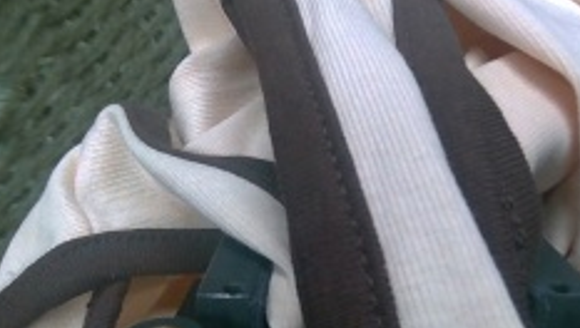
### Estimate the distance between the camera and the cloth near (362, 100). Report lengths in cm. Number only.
7.4

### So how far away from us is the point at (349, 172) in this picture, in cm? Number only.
7.0

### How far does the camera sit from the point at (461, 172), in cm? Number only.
7.1

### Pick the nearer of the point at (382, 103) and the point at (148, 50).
point at (382, 103)

